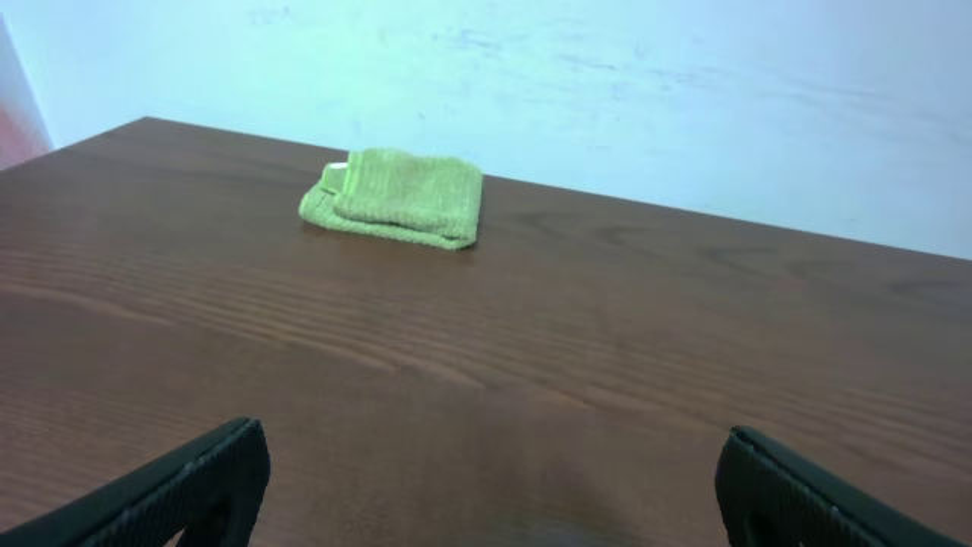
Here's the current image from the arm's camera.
The cloth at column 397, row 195 within 200 mm of the fingers' ends?
[1] No
[2] Yes
Answer: 1
